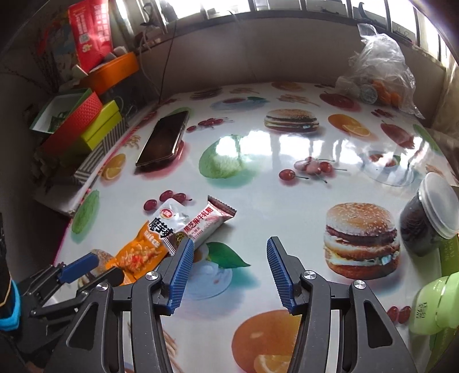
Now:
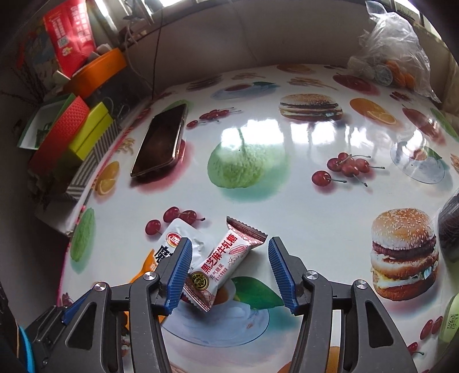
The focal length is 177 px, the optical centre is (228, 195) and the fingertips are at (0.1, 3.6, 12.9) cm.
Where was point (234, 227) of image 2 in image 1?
[212, 204]
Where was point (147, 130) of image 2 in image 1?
[152, 130]
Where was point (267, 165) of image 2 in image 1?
[245, 163]
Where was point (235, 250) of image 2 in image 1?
[210, 217]
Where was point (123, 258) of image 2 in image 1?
[121, 229]
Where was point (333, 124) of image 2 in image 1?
[307, 135]
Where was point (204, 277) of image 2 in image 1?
[185, 236]
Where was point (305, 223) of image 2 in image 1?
[269, 206]
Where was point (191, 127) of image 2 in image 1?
[190, 131]
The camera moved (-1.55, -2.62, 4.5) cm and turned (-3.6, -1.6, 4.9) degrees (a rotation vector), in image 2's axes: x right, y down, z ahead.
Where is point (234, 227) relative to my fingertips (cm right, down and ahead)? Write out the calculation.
Match in image 1: (212, 204)
Lens distortion: small
With the camera's turn undone = (212, 204) rotated by (3.6, 1.6, -4.9) degrees = (217, 194)
Shift in y = 194 - 227 = -33 px
Pixels from centre = 194 - 195 = -1 px
Depth = (focal length * move down - pixels from centre * move ahead) / shift = (177 * (-2.62) - (-1) * 4.5) / (-33) = (-463.74 - (-4.5)) / (-33) = -459.24 / (-33) = 13.9 cm
Right of the camera = (x - centre x) * depth / focal length = (234 - 228) * 13.9 / 177 = 0.5 cm
Down from the camera = (y - centre y) * depth / focal length = (227 - 195) * 13.9 / 177 = 2.5 cm
Offset = (right, down, depth) - fingertips = (0.5, 2.5, 13.9) - (0.1, 3.6, 12.9) = (0.4, -1.1, 1.0) cm
Would the fingertips close on that exact spot? maybe
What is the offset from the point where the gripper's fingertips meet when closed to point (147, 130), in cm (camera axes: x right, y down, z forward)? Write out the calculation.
Match in image 1: (152, 130)
Lens distortion: too large to triangulate
Depth: about 27.6 cm
Right of the camera: about -14.4 cm
Down from the camera: about -11.4 cm
Offset = (right, down, depth) - fingertips = (-14.4, -11.4, 27.6) - (0.1, 3.6, 12.9) = (-14.5, -15.0, 14.7) cm
Would the fingertips close on that exact spot? no
